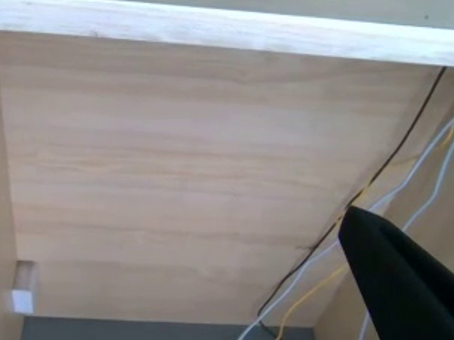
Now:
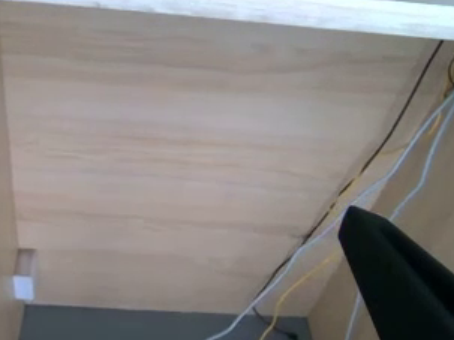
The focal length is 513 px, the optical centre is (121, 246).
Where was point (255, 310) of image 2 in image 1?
[261, 322]
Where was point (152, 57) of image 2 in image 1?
[154, 67]
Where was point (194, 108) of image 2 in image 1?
[197, 119]
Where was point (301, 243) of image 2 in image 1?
[308, 254]
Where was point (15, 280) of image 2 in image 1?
[14, 293]
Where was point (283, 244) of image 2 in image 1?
[289, 255]
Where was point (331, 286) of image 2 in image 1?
[339, 297]
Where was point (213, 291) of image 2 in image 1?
[217, 302]
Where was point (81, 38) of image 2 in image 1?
[80, 48]
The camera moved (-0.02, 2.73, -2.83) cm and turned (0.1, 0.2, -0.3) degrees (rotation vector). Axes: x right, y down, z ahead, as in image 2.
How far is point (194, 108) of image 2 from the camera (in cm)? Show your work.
Match in image 1: (197, 119)
Lens distortion: small
With the camera's turn undone = (197, 119) rotated by (-0.1, -0.2, 0.3) degrees = (196, 120)
Disparity in y = 120 - 108 = 12 px
Pixels from centre = 120 - 246 = -126 px
Depth = (focal length · move down - pixels from centre · move ahead) / disparity = (513 · 2.73 - (-126) · (-2.83)) / 12 = (1400.49 - 356.58) / 12 = 1043.91 / 12 = 87.0 cm
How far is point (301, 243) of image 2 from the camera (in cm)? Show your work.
Match in image 1: (308, 254)
Lens distortion: small
With the camera's turn undone = (308, 254) rotated by (-0.1, -0.2, 0.3) degrees = (306, 256)
Disparity in y = 256 - 243 = 13 px
Pixels from centre = 256 - 246 = 10 px
Depth = (focal length · move down - pixels from centre · move ahead) / disparity = (513 · 2.73 - 10 · (-2.83)) / 13 = (1400.49 - (-28.3)) / 13 = 1428.79 / 13 = 109.9 cm
